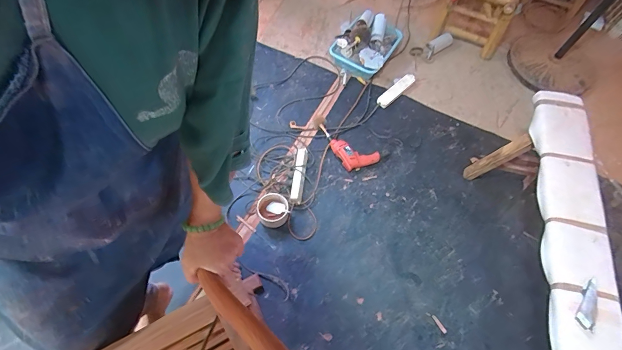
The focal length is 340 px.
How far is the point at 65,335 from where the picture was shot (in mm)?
626

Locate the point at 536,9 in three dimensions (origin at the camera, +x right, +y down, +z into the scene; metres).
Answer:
(1.334, -0.976, 2.036)

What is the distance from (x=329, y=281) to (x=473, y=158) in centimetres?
83.1

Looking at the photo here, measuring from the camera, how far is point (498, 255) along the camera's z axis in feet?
4.400

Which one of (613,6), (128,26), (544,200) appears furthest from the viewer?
(613,6)

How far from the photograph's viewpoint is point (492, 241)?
1378mm

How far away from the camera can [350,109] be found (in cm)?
170.6

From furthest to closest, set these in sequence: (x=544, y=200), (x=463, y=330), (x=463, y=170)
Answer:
(x=463, y=170) > (x=463, y=330) > (x=544, y=200)

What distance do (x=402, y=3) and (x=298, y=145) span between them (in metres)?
1.201

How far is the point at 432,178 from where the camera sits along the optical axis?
4.949ft

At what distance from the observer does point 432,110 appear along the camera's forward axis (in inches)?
66.61

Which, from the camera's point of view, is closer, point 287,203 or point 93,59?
point 93,59

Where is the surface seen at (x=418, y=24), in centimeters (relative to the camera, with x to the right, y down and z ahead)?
(63.9, -89.0, 204.1)

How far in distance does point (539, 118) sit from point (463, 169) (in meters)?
0.421

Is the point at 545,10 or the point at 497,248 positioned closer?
the point at 497,248

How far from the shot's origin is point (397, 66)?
1.838 m

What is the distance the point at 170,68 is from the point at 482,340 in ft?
4.462

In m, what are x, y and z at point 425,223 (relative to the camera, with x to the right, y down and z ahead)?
(0.466, 0.196, 1.402)

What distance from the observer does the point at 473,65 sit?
1863 mm

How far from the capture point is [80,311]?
24.99 inches

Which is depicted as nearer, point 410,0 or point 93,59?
point 93,59

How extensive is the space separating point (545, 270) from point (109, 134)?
3.526 feet

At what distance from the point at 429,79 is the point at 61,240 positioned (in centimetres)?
171.8
